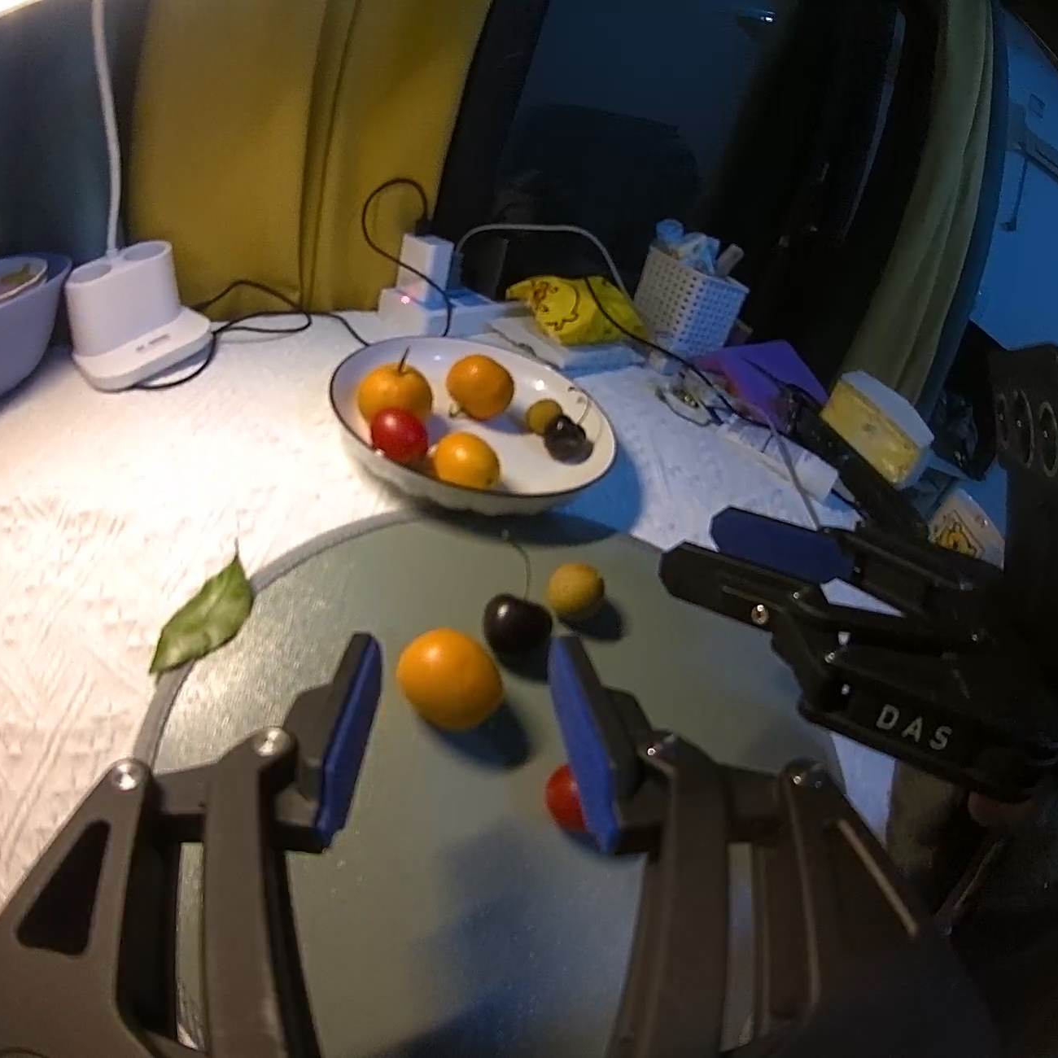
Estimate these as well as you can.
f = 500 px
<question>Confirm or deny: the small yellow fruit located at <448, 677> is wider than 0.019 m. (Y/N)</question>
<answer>Y.</answer>
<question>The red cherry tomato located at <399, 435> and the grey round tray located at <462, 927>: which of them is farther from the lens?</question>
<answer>The red cherry tomato.</answer>
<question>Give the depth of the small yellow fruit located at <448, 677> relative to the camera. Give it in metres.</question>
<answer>0.158 m.</answer>
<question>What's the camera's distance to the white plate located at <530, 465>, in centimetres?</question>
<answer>30.1 cm.</answer>
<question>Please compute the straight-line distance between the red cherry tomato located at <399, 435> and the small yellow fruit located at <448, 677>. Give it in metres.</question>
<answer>0.136 m.</answer>
